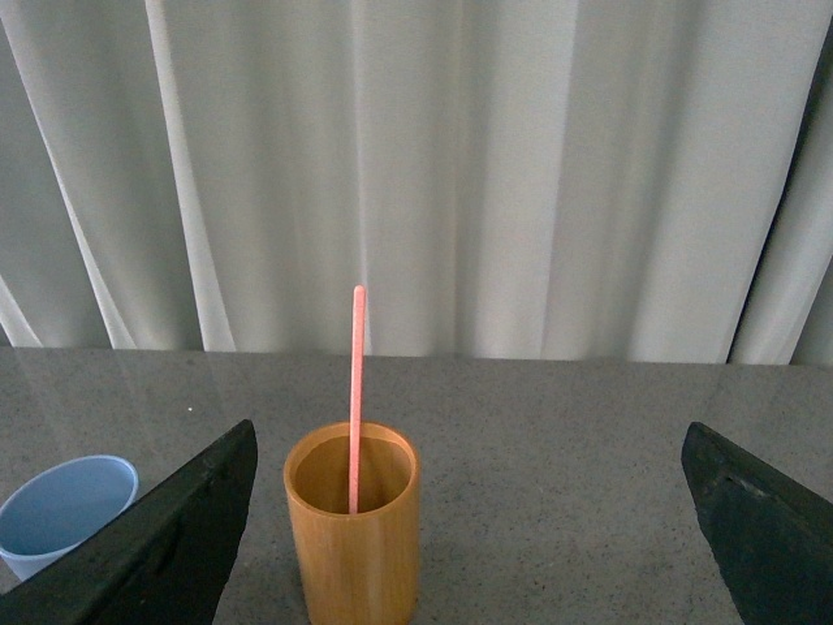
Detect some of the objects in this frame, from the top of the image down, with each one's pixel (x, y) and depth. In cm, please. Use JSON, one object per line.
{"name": "pink straw", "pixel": [359, 292], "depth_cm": 33.5}
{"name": "blue cup", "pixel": [68, 503], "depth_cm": 35.3}
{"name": "orange cup", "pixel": [362, 568], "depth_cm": 30.0}

